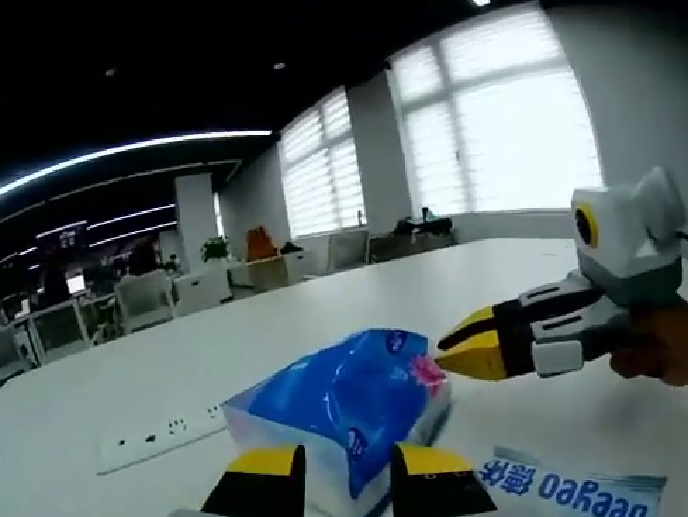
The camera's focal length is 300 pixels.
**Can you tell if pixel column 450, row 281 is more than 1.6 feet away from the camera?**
Yes

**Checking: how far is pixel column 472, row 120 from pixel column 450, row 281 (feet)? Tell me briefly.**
~6.9 feet

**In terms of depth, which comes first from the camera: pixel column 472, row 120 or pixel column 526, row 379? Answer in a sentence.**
Pixel column 526, row 379 is the nearer one.

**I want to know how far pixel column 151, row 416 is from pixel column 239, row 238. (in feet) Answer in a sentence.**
It comes to 16.9 feet.

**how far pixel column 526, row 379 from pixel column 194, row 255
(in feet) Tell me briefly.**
Approximately 16.5 feet.

